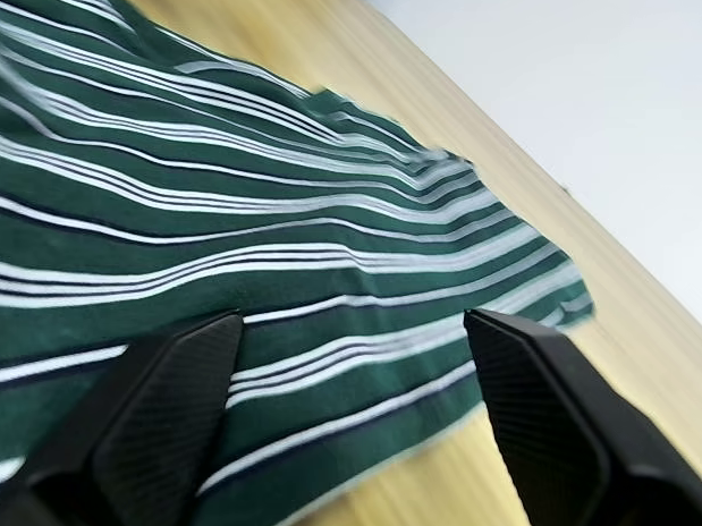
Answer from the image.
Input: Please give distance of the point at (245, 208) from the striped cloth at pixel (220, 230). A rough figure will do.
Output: 0.02m.
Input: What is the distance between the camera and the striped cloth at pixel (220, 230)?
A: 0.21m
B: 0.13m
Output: B
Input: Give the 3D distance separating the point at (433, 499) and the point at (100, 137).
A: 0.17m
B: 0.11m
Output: A
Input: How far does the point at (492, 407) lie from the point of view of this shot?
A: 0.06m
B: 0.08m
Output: B
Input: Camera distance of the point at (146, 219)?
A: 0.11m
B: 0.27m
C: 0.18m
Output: A
